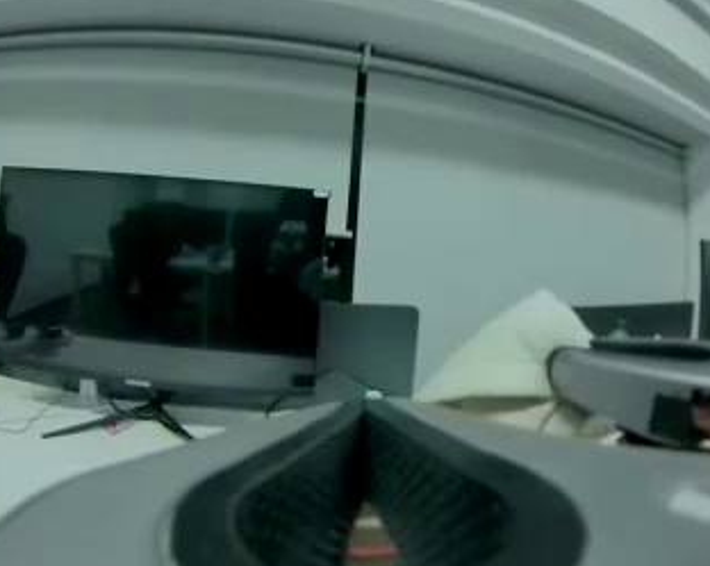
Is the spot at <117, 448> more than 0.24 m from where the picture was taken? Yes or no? yes
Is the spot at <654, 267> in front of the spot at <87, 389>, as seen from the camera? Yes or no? no
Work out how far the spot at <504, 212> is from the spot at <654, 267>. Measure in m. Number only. 0.757
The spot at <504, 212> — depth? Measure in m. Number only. 0.960
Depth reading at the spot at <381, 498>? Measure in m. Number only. 0.107
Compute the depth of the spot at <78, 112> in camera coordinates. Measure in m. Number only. 0.703
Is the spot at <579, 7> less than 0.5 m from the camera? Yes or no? no
